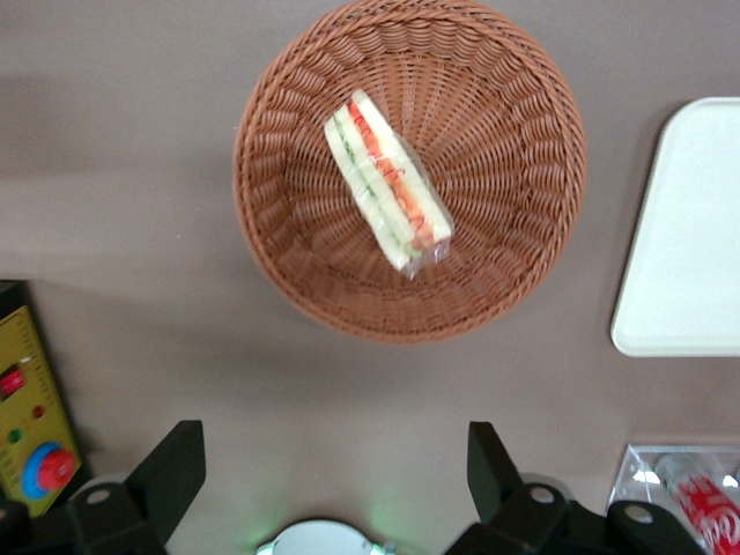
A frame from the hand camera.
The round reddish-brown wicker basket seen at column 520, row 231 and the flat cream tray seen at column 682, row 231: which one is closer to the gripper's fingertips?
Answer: The round reddish-brown wicker basket.
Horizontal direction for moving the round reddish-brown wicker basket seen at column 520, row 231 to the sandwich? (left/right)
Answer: Left.
